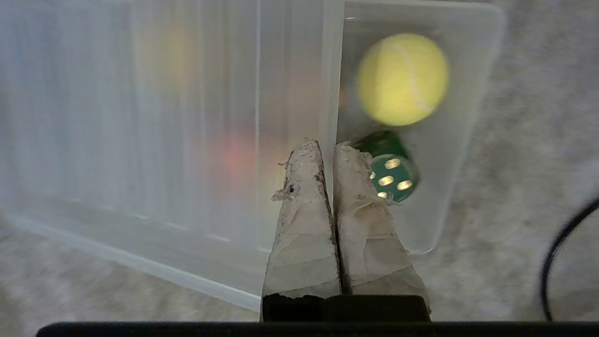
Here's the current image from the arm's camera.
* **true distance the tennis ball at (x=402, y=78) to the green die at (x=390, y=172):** 2.9 in.
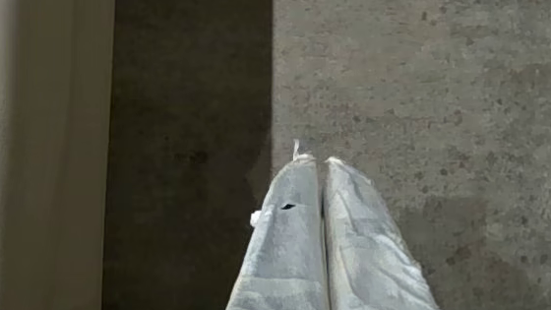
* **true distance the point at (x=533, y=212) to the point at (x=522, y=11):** 8.1 in.
